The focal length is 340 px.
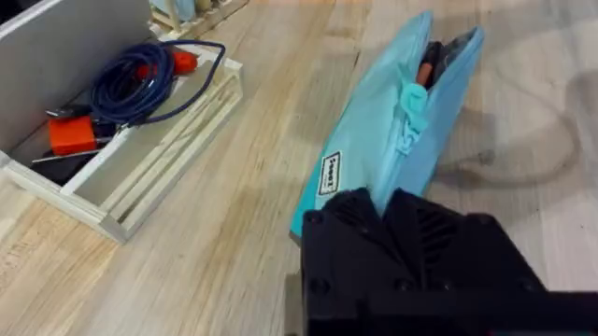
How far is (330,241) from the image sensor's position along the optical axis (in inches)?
5.03

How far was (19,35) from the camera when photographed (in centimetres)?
22.6

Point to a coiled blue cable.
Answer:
[141, 78]

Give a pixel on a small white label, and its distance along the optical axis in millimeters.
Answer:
(332, 173), 237 millimeters

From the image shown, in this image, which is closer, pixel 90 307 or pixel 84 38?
pixel 90 307

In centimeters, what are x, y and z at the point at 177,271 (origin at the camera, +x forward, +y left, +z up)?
(25.3, 8.9, -7.4)

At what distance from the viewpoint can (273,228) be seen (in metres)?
0.272

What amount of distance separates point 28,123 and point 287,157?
205mm

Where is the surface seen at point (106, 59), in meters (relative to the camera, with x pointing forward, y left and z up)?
(0.299, 0.166, 0.098)

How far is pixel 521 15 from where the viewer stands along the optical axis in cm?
43.5

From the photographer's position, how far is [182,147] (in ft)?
0.993

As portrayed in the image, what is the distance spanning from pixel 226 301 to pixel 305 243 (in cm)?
14.1

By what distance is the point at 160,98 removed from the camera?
27.9cm

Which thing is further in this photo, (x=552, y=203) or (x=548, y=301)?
(x=552, y=203)

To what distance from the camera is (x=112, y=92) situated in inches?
11.84

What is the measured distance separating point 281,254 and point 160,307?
0.093 metres

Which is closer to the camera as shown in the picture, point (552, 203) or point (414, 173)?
point (414, 173)

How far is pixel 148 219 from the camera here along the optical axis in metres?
0.275

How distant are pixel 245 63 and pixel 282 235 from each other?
0.682ft

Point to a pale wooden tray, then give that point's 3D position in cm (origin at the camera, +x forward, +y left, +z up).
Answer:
(160, 154), at (27.9, 11.2, 1.4)
